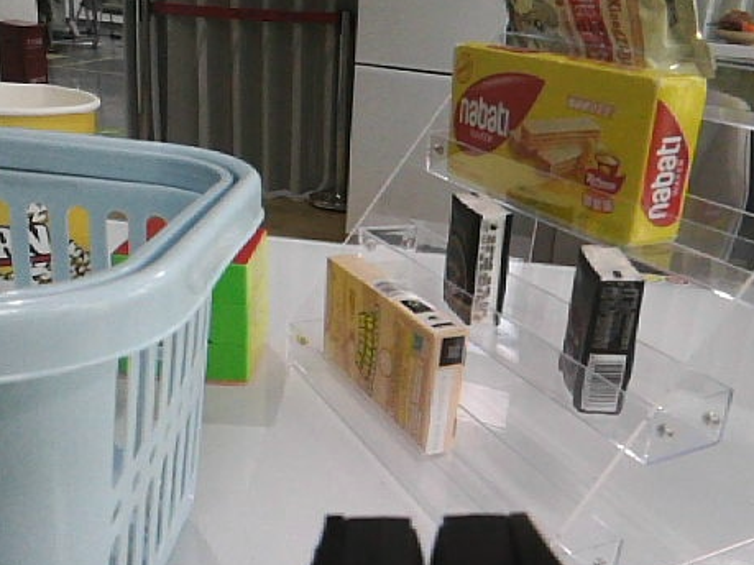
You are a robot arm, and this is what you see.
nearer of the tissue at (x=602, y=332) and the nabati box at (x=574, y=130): tissue
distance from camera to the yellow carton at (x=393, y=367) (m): 0.52
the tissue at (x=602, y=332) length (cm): 8
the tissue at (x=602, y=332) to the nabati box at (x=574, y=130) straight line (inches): 6
